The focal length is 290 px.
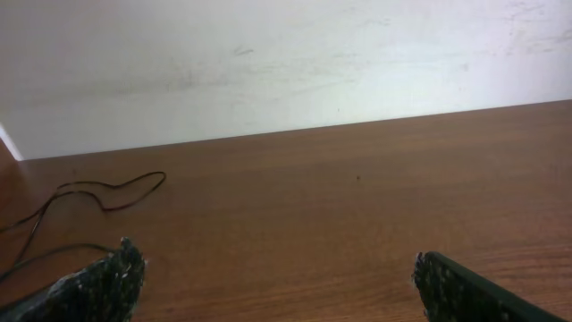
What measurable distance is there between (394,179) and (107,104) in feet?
1.87

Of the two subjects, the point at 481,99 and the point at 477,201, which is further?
the point at 481,99

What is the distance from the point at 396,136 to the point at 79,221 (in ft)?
1.82

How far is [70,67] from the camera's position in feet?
1.81

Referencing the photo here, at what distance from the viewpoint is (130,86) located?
0.58 metres

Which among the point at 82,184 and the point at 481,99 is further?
the point at 481,99

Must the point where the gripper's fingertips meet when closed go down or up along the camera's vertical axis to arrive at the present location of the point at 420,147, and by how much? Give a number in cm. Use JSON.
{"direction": "up", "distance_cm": 6.0}

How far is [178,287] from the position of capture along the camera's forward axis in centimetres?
30.2

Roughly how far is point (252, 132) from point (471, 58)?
481mm

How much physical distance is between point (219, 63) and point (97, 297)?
0.55 meters

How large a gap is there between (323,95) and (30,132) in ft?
2.05

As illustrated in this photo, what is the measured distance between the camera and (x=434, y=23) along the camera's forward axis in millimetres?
553

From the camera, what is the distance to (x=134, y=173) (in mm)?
530

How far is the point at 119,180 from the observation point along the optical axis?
0.51 metres

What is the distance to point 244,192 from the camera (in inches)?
17.56

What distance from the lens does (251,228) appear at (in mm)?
372

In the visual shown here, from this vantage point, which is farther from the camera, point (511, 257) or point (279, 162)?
point (279, 162)

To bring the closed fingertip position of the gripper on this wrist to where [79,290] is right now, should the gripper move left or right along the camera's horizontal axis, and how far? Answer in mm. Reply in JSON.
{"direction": "left", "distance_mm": 46}

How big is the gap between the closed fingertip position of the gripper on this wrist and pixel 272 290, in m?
0.22

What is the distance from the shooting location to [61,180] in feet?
1.74

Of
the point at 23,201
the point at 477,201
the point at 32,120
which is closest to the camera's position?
the point at 477,201

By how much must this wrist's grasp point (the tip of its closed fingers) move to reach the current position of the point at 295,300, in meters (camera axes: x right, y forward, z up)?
(0.009, 0.182, -0.099)

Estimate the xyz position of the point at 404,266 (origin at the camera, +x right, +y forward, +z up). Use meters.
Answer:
(0.122, 0.300, -0.109)

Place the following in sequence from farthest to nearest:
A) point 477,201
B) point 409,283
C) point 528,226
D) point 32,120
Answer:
1. point 32,120
2. point 477,201
3. point 528,226
4. point 409,283

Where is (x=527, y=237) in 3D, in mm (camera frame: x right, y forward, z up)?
(268, 319, -84)

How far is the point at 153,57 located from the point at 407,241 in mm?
537

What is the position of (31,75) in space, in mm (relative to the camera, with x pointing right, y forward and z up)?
(-493, 554, 166)
